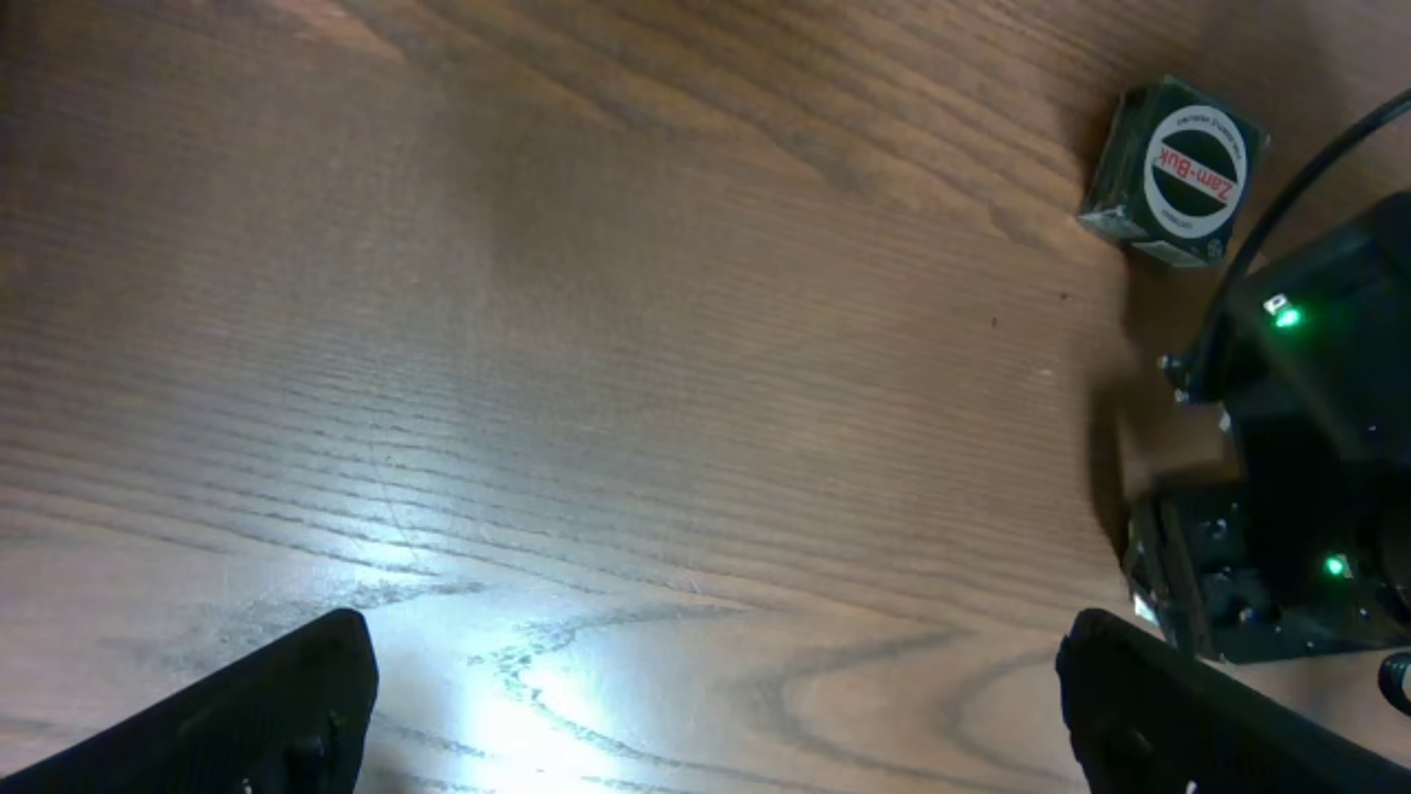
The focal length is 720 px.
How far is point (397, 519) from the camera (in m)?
0.265
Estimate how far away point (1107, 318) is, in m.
0.338
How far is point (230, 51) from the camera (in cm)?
23.2
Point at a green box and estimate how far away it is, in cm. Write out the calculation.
Pixel: (1182, 151)
Edge pixels: (1144, 249), (1204, 95)
Apparent size = sqrt((1204 - 1144)^2 + (249 - 95)^2) = 165 px
True size ≈ 6.8 cm
Distance from the camera = focal length * true size / apparent size = 720 * 6.8 / 165 = 29.7 cm
